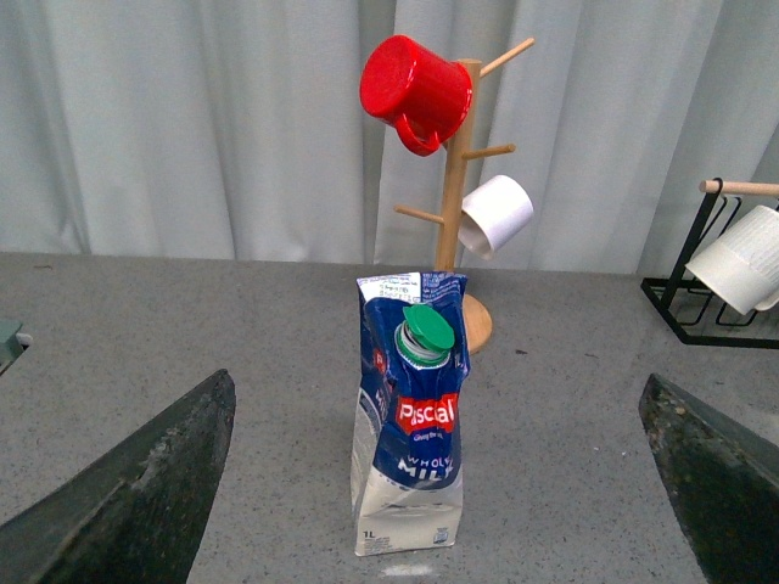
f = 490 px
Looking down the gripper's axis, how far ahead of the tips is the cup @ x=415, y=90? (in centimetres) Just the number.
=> 33.2
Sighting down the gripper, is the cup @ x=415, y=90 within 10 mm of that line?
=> no
